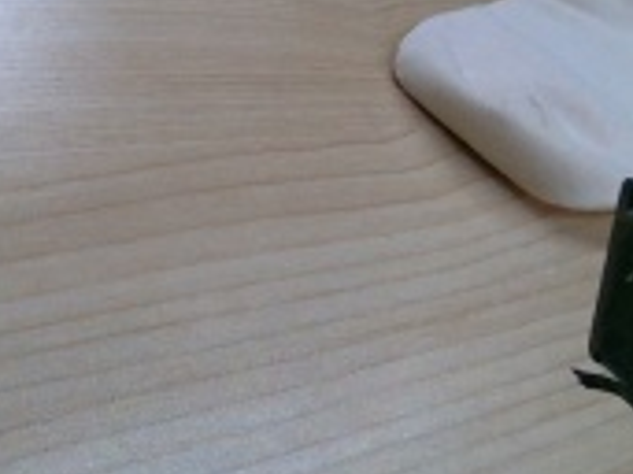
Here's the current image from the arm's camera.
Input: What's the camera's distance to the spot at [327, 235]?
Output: Somewhere near 17.2cm.
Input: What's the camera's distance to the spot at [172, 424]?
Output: Somewhere near 12.8cm.
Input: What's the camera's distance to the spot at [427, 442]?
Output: Somewhere near 14.8cm.
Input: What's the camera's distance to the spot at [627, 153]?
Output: Somewhere near 23.2cm.
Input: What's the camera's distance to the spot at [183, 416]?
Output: Somewhere near 13.0cm.
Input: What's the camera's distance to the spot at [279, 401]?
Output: Somewhere near 14.0cm.
